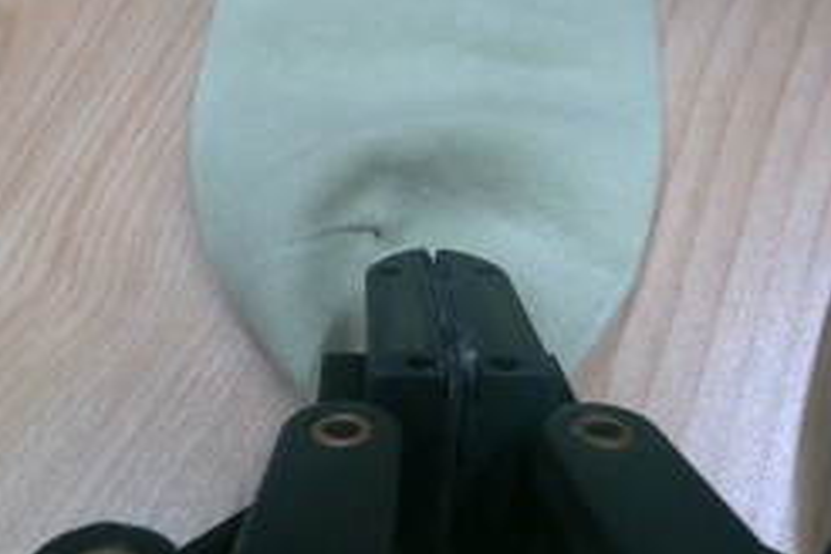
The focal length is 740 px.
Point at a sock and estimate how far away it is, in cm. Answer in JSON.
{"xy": [427, 106], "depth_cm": 11.4}
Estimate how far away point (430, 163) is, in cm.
10.9
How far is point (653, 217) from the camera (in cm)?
11.9
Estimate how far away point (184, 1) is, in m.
0.149
